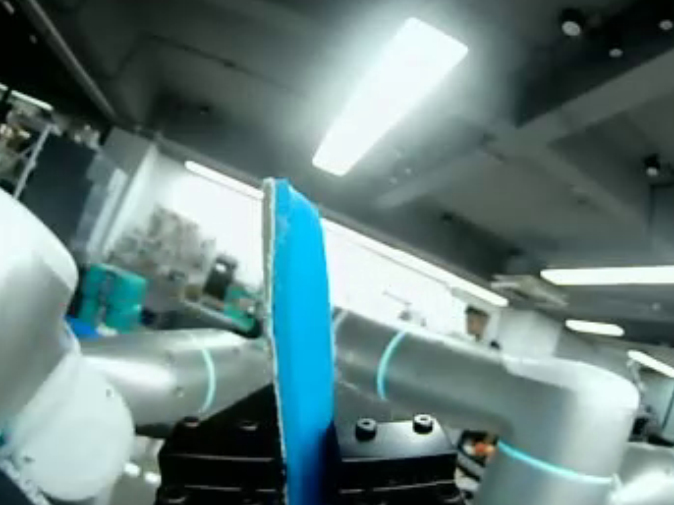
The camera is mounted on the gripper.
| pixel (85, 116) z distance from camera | 4.40 m |
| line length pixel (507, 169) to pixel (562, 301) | 2.80 m |
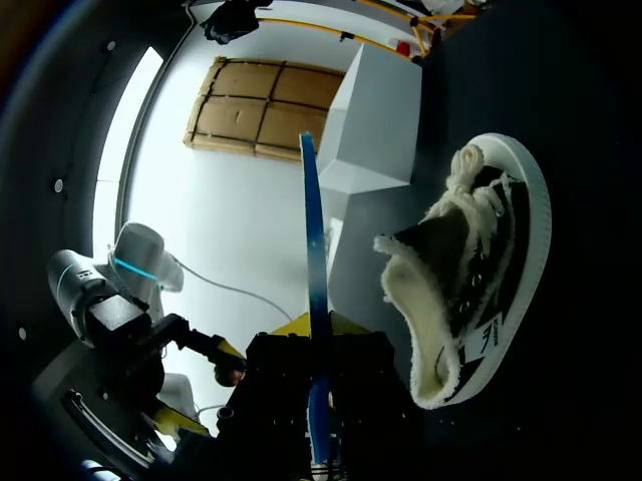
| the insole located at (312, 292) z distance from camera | 0.09 m |
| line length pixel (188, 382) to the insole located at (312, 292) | 0.60 m |
